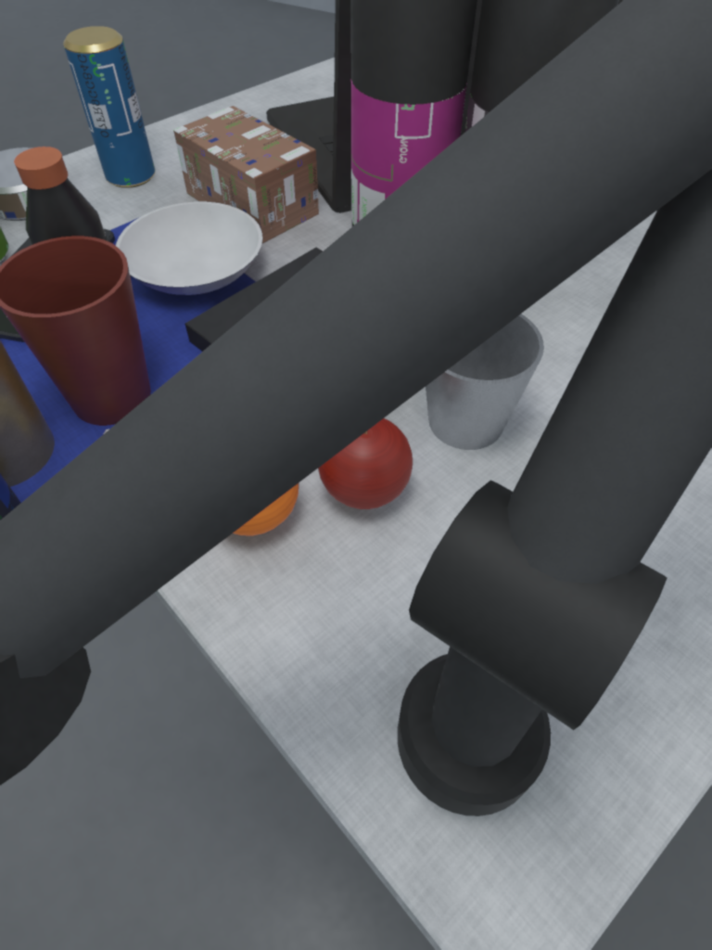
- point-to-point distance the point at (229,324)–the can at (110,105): 283 millimetres
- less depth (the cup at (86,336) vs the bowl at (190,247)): the cup
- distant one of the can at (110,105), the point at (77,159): the point at (77,159)
